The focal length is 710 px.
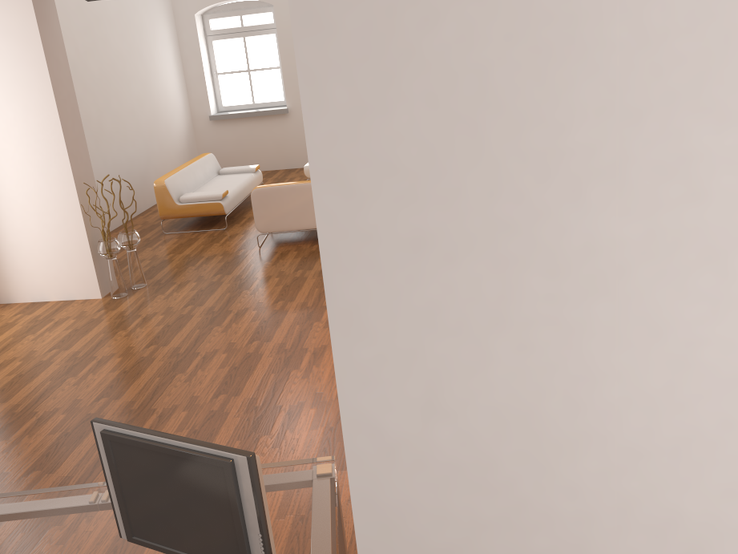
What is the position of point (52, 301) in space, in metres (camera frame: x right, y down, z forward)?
(-2.94, 0.22, 6.55)

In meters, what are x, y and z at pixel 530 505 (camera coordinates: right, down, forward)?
(0.23, 0.33, 1.03)

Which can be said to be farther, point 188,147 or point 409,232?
point 188,147

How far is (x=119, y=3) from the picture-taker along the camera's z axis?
953 centimetres

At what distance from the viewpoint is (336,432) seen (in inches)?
154

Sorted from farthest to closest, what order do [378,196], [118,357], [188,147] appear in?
[188,147] → [118,357] → [378,196]

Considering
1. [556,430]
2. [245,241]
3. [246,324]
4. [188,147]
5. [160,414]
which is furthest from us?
[188,147]

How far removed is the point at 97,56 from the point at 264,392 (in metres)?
6.27

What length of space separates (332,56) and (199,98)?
11563 mm

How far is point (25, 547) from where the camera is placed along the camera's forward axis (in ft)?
6.73

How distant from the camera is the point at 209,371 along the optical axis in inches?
189

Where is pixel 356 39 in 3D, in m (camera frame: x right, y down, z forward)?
(-0.01, -0.28, 0.84)

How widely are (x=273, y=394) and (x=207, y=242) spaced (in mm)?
3958

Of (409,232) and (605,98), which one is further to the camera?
(409,232)

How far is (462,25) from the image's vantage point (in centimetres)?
82

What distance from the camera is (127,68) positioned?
31.6ft

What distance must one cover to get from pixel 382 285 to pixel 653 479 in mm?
465

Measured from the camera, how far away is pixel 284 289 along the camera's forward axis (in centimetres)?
623

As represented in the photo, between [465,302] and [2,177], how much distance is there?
6.30m

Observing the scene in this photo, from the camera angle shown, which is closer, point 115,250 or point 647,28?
point 647,28

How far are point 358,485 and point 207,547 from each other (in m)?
0.92

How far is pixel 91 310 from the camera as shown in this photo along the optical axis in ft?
20.3

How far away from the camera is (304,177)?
11103mm
